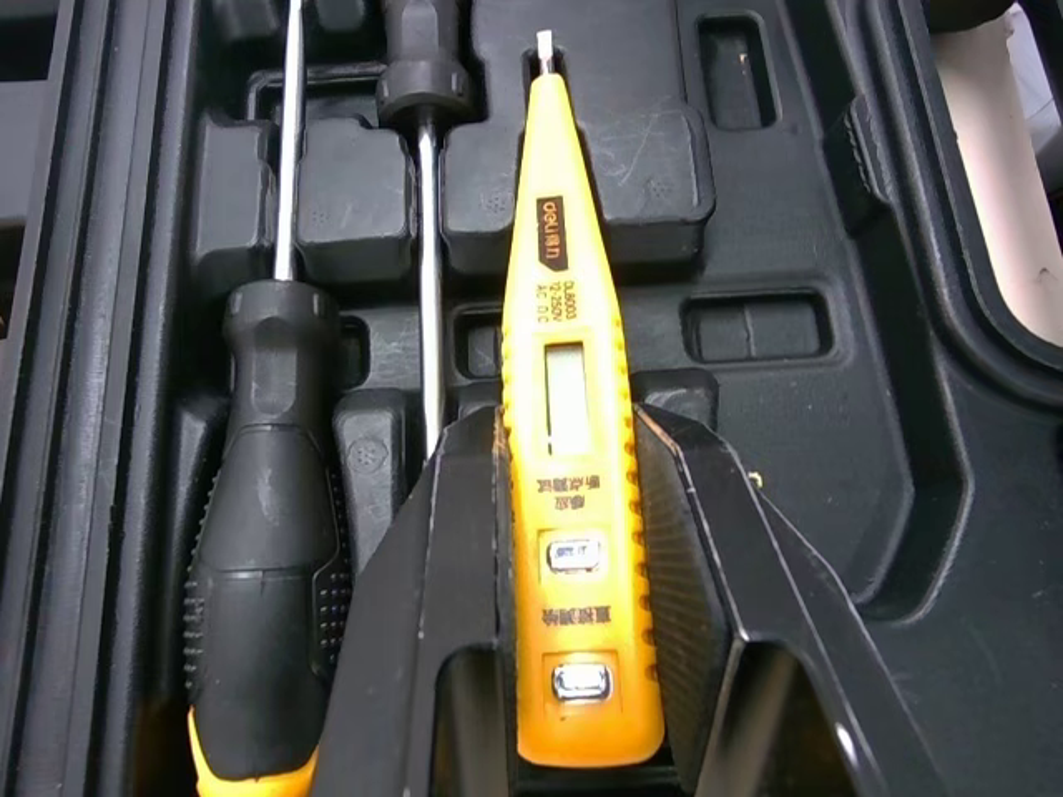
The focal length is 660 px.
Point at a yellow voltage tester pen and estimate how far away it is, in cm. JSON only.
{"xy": [588, 696], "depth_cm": 8.1}
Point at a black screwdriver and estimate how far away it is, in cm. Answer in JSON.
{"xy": [268, 596], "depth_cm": 9.8}
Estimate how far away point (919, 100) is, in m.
0.113
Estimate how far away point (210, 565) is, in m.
0.100
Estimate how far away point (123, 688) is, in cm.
9.7
